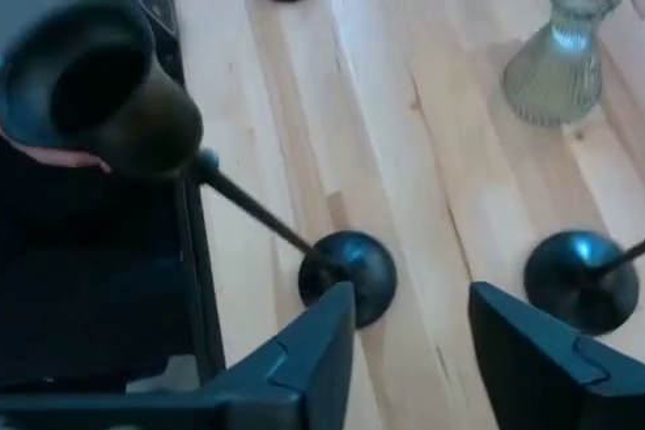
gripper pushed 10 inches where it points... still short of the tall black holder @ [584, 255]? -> no
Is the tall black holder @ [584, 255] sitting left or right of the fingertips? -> right
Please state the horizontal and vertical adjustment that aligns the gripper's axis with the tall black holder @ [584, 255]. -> 4.5 inches to the right, 2.0 inches down
